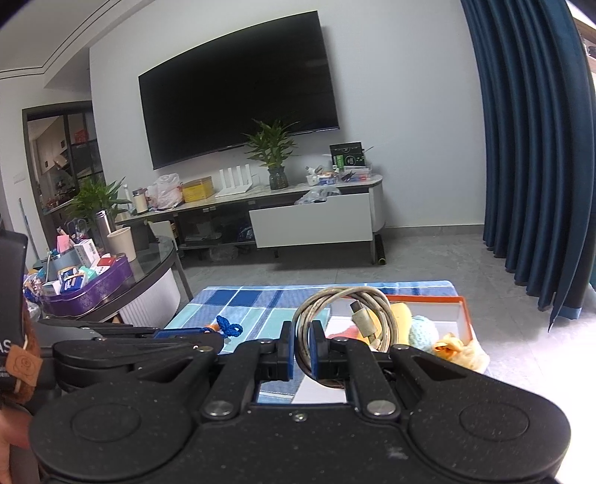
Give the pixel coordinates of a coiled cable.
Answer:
(343, 297)

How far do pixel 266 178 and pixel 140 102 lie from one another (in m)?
1.291

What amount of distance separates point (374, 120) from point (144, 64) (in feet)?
6.057

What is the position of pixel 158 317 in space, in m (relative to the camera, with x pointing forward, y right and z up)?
(0.782, -0.443, -0.177)

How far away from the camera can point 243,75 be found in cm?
141.8

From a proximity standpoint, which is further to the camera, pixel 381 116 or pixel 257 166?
pixel 257 166

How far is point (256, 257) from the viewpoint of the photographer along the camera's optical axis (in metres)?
1.814

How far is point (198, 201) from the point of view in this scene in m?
1.728

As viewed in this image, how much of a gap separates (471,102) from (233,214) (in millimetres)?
1618

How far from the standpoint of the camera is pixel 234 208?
158.9 centimetres

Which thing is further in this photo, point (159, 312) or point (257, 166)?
point (257, 166)

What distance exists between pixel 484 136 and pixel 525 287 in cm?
94.1

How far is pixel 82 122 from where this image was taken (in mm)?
2572

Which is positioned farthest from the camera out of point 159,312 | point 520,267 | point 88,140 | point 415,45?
point 88,140

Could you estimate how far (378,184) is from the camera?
1.366 m

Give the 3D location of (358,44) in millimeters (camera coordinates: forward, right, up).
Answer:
(1275, 355, 1307)

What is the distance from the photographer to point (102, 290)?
565 millimetres

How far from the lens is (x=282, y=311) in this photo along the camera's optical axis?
539 millimetres
